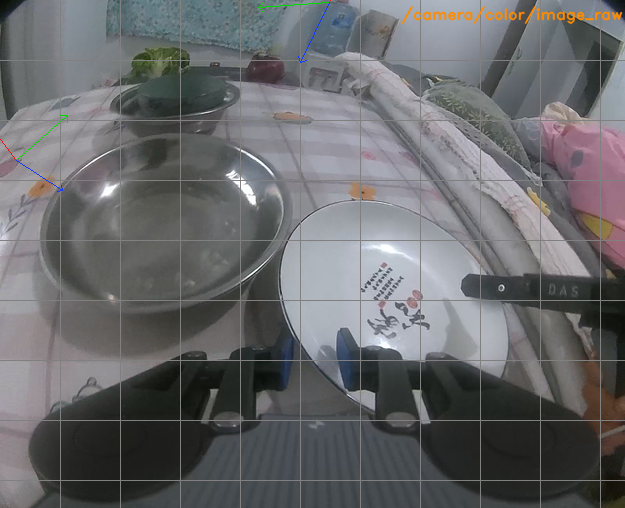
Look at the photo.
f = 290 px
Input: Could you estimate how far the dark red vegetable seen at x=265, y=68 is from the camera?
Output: 58.0 cm.
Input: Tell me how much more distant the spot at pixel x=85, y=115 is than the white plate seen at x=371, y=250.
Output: 7.2 cm.
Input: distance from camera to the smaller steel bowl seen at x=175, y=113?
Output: 25.9 cm.
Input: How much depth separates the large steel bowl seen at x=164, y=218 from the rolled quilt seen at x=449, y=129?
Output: 21.4 cm.
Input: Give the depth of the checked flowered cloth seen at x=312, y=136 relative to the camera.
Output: 37.7 cm.
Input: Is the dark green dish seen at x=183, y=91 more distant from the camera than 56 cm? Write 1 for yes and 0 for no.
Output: 0
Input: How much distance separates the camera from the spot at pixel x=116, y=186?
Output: 21.2 cm.
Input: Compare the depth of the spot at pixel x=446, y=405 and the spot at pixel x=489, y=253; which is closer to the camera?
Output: The spot at pixel x=446, y=405.
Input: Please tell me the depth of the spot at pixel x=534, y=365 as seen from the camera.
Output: 22.4 cm.
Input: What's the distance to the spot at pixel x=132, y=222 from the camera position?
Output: 20.1 cm.
